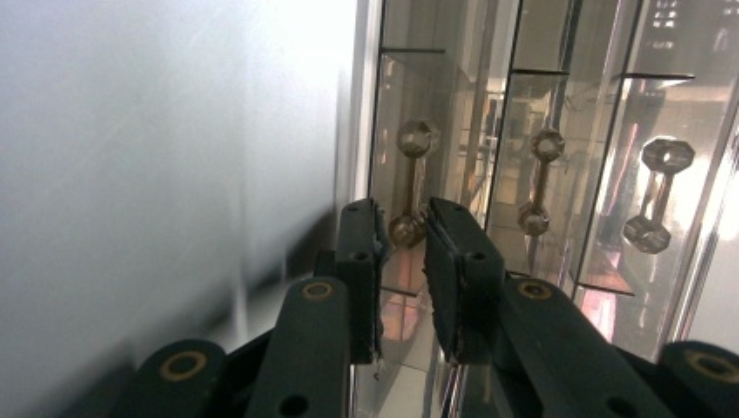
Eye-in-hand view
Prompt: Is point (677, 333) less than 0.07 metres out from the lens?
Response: No.

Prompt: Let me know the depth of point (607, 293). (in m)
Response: ~0.132 metres.

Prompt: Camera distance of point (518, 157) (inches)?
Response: ~5.1 inches.

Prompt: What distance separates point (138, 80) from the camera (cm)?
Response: ~4.7 centimetres.

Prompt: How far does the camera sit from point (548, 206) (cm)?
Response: ~13.1 centimetres.

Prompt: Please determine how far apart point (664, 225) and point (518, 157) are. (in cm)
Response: ~4.9 centimetres.

